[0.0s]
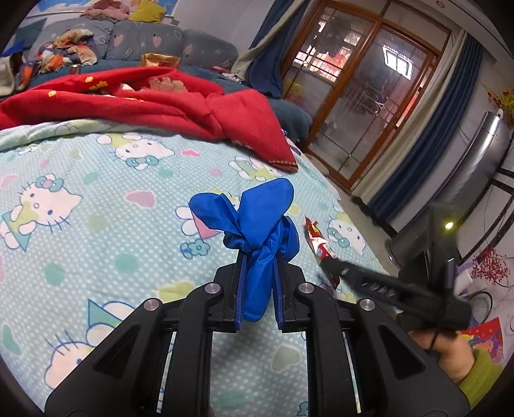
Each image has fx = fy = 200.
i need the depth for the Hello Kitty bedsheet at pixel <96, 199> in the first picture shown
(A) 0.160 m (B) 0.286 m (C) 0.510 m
(A) 0.160 m
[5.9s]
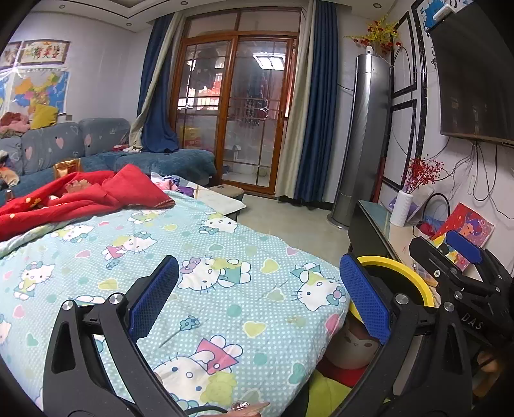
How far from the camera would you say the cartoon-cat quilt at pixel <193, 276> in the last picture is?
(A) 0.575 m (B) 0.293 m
(B) 0.293 m
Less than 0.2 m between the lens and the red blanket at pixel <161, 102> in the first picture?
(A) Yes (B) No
(B) No
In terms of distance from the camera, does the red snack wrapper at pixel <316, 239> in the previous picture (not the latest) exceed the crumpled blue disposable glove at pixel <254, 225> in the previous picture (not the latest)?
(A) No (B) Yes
(B) Yes
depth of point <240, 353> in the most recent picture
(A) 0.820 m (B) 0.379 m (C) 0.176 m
(C) 0.176 m
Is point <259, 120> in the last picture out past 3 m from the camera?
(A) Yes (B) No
(B) No
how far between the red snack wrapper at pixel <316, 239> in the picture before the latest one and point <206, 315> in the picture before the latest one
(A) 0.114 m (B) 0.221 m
(B) 0.221 m
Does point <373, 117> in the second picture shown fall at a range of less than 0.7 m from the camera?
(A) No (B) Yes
(A) No
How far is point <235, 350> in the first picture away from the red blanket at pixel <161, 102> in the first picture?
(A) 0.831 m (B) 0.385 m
(B) 0.385 m
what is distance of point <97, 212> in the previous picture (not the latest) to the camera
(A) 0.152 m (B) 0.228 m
(A) 0.152 m
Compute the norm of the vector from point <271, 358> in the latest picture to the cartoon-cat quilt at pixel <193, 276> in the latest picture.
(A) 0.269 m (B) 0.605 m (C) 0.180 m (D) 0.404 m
(C) 0.180 m
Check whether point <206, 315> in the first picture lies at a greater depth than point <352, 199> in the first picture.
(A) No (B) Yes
(A) No
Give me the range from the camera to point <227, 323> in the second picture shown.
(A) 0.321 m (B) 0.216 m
(B) 0.216 m
